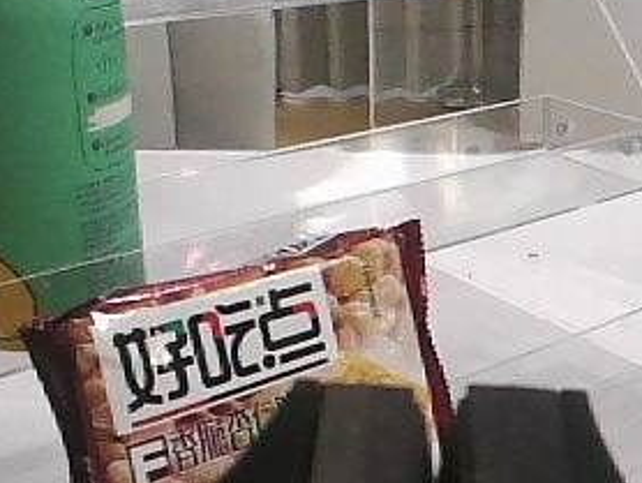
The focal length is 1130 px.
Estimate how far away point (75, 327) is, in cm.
33.7
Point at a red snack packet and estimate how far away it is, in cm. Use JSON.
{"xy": [169, 375], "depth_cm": 34.9}
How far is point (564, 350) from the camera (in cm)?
59.8
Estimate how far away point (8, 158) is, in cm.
35.3
